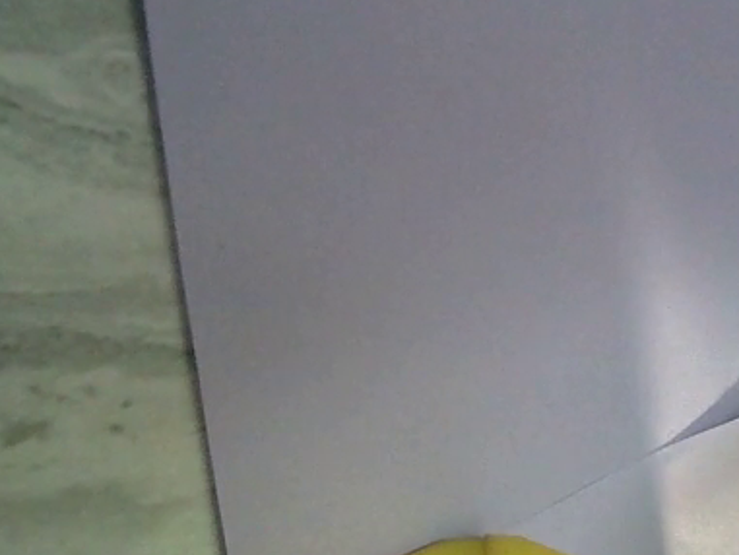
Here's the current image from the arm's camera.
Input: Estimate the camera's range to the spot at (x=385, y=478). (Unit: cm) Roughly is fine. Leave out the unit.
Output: 8
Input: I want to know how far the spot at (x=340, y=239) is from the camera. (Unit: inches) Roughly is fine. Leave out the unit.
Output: 3
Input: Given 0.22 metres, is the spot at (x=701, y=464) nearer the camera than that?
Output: yes
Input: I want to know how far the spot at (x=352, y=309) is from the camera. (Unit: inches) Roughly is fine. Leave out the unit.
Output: 3
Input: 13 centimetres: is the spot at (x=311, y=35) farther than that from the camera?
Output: no
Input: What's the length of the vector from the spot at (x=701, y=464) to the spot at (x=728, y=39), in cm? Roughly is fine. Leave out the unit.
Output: 7
